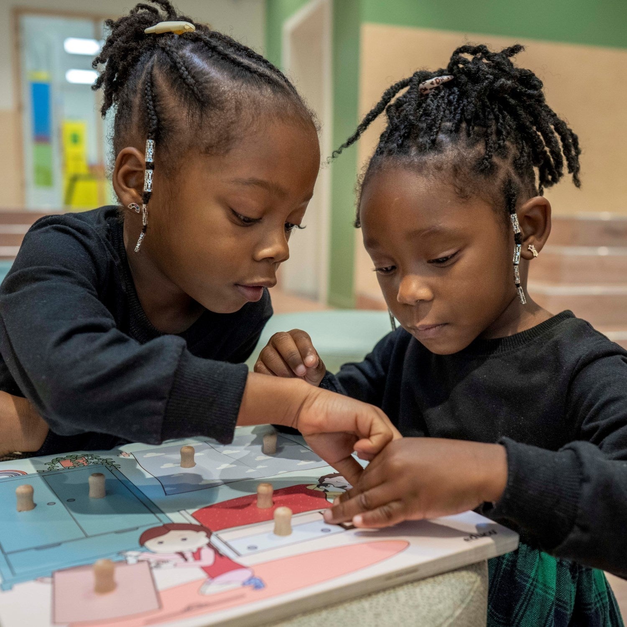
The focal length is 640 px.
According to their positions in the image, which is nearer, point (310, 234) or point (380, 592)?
point (380, 592)

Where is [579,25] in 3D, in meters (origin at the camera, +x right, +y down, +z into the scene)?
(1.62, -1.75, 3.90)

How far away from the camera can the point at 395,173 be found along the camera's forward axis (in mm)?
777

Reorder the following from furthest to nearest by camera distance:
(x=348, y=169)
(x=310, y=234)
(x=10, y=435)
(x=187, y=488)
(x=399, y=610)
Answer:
(x=310, y=234)
(x=348, y=169)
(x=10, y=435)
(x=187, y=488)
(x=399, y=610)

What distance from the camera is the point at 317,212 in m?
4.69

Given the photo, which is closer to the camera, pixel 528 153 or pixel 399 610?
pixel 399 610

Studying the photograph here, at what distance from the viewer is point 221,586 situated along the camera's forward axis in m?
0.43

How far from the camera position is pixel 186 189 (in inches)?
28.8

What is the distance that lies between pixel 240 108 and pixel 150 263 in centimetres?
26

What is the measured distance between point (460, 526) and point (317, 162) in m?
0.45

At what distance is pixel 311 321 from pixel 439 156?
91 centimetres

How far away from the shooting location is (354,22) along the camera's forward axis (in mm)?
3586

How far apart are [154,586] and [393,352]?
603 mm

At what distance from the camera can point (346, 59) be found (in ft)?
12.3

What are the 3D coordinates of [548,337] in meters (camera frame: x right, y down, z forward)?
(0.28, 0.03, 0.77)

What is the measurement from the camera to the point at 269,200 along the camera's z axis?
0.72 metres

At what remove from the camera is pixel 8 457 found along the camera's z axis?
787 mm

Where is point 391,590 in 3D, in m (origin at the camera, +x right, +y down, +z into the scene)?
(0.06, 0.20, 0.46)

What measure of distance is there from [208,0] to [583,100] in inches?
136

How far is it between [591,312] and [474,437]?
2219 millimetres

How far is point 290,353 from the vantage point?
0.82 meters

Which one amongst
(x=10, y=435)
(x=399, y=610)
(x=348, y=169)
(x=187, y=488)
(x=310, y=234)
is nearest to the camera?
(x=399, y=610)
